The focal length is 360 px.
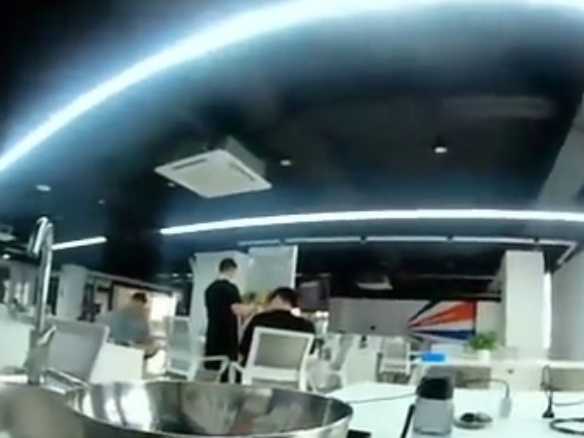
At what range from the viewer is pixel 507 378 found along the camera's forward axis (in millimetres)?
2816

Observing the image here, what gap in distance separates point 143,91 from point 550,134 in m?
3.539

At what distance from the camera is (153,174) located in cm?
394.7

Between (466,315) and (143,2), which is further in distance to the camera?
(466,315)

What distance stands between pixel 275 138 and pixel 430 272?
3463 millimetres

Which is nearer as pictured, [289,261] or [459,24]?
[459,24]

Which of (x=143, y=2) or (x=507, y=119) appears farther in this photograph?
(x=507, y=119)

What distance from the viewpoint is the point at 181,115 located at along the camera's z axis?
3.070m

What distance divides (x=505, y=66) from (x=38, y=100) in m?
3.804

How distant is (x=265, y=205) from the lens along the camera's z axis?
4617mm

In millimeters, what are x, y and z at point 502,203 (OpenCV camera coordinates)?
(2542, -297, 3928)

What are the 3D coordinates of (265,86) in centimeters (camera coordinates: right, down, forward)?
(-20.7, -105.5, 274.5)

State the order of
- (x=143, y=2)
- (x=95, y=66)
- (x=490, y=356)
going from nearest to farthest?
1. (x=143, y=2)
2. (x=95, y=66)
3. (x=490, y=356)

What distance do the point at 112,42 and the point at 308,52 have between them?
55.45 inches

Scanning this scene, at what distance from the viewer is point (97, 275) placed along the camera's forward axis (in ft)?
17.383

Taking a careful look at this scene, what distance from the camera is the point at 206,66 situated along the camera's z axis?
8.313 ft

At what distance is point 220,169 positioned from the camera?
3544 mm

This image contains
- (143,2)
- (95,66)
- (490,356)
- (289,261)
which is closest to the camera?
(143,2)

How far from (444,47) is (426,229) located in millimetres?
3086

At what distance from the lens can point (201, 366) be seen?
2.981 m

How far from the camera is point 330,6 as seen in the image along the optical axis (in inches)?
74.16

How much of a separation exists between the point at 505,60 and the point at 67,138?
393.4 cm

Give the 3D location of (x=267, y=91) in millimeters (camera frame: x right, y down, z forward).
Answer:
(-197, -1030, 2801)
